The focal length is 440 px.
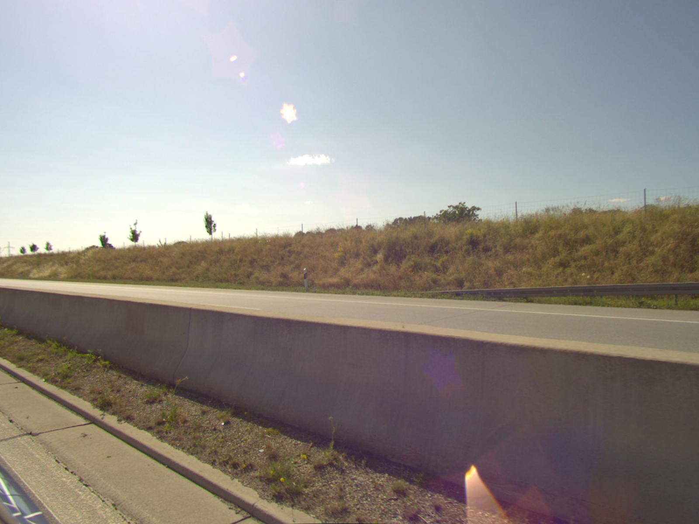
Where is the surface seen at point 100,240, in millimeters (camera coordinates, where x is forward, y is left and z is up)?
(70496, 40721, 3416)

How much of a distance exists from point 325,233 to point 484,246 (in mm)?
12848

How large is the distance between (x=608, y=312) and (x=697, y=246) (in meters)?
8.61

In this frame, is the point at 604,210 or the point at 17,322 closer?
the point at 17,322

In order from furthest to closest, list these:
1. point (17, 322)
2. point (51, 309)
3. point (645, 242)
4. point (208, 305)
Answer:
point (645, 242)
point (208, 305)
point (17, 322)
point (51, 309)

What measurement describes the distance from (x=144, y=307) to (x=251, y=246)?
21428 millimetres

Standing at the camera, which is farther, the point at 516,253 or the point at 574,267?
the point at 516,253

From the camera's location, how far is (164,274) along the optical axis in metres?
38.4

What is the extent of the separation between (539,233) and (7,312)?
20.0 m

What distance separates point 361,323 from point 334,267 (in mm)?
17149

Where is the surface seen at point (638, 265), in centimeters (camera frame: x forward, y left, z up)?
(1633, -1073, -11)

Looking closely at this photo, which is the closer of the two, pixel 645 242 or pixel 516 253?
pixel 645 242

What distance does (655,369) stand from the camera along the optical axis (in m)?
2.19

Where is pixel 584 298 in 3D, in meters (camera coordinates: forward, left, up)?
(13.06, -6.97, -1.06)

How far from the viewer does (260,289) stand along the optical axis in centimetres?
2303

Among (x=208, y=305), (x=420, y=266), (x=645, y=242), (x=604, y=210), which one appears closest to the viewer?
(x=208, y=305)

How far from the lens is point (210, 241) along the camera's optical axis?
41.7 metres

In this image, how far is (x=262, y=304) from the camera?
14.6 m

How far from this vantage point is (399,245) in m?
25.5

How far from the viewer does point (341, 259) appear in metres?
26.4

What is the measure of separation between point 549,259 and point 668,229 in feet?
14.1

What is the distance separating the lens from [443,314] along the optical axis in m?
10.8

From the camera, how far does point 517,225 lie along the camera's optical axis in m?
22.0
